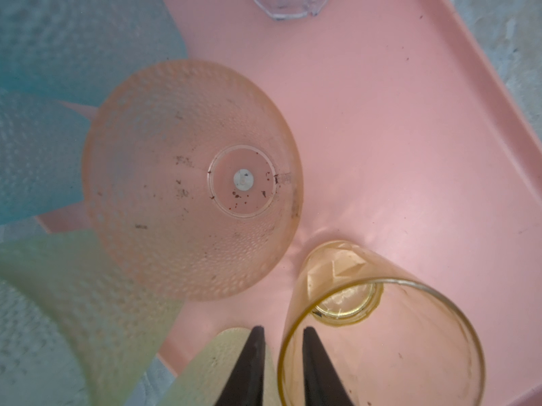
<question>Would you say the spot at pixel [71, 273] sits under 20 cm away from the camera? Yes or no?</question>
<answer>Yes</answer>
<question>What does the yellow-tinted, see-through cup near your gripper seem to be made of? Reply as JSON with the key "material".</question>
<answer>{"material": "clear plastic or glass"}</answer>
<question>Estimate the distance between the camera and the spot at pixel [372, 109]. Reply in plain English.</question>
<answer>The spot at pixel [372, 109] sits about 14.0 cm away.</answer>
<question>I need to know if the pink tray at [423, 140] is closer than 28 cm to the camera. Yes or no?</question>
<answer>Yes</answer>
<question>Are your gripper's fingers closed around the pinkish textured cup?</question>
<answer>No, your gripper's fingers are not holding that cup.</answer>
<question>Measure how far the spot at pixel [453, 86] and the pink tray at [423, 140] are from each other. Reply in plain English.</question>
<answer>My estimate is 3.4 cm.</answer>
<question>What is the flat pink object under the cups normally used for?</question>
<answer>It is a tray, normally used for holding or carrying things such as cups and dishes.</answer>
